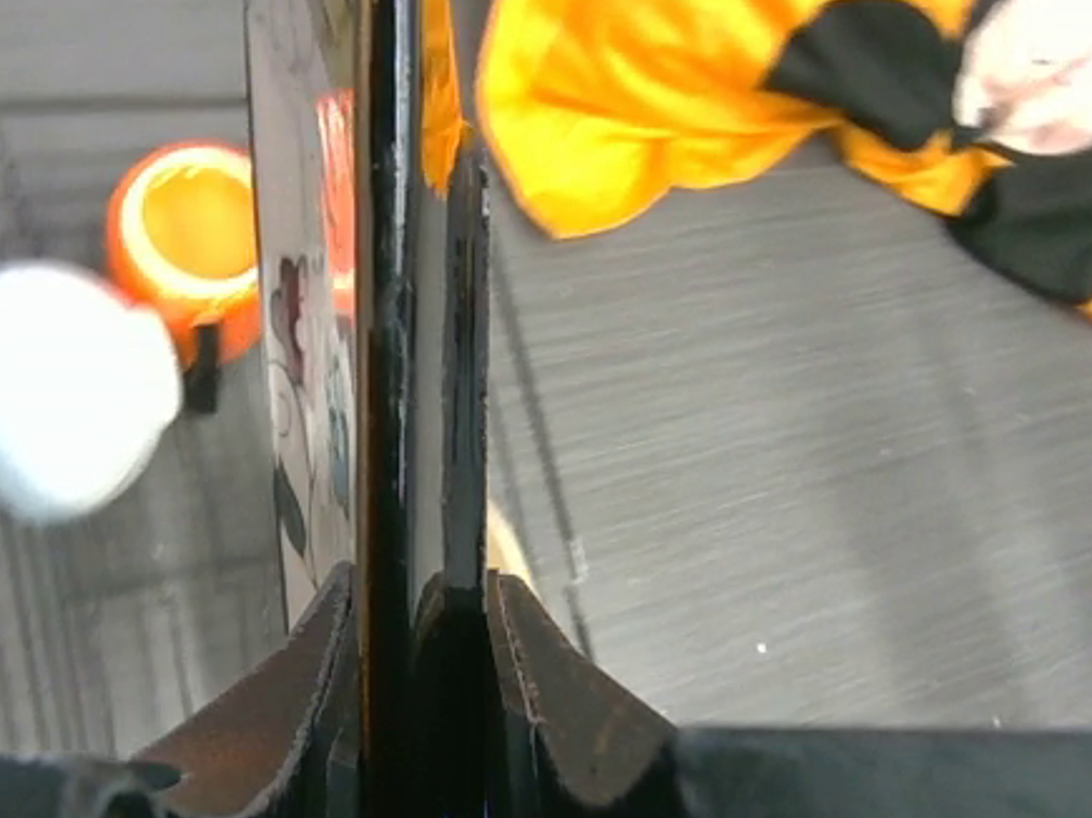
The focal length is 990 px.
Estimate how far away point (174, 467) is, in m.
0.529
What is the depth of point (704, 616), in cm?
60.6
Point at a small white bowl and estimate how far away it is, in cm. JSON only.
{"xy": [61, 375], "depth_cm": 40.4}
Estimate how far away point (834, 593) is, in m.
0.639
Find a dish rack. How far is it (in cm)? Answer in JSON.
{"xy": [129, 613], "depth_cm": 50.6}
